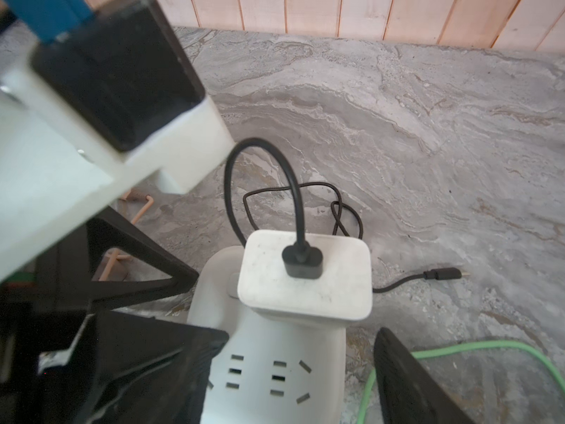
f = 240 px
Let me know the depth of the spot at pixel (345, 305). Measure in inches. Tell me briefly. Approximately 3.6 in.
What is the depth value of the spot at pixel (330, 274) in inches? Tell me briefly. 3.8 in from the camera.
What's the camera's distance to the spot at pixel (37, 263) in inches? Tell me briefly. The camera is 3.1 in from the spot at pixel (37, 263).
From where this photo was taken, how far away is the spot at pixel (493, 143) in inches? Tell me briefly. 8.6 in.
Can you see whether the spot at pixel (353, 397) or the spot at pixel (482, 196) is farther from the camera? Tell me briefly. The spot at pixel (482, 196) sits farther back.
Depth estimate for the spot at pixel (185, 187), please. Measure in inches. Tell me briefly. I'd say 3.2 in.
